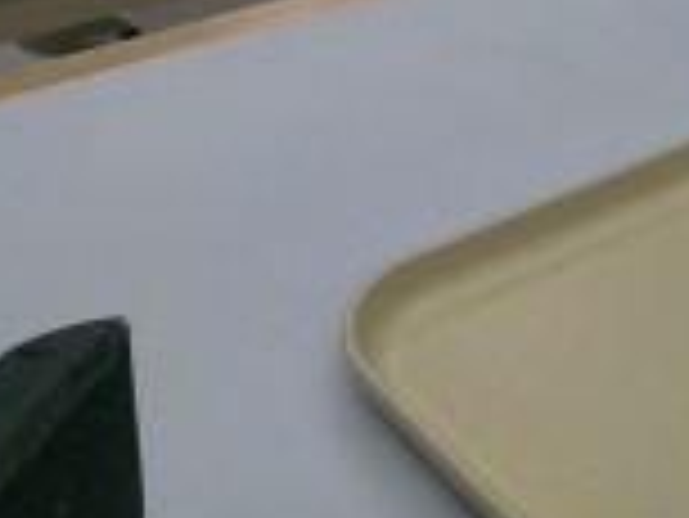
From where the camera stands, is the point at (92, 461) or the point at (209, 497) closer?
That would be the point at (92, 461).
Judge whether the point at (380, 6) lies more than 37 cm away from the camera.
yes
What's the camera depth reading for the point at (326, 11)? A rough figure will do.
About 47 cm from the camera.
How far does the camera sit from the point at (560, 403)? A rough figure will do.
Roughly 22 cm from the viewpoint.
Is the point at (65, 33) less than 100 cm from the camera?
no
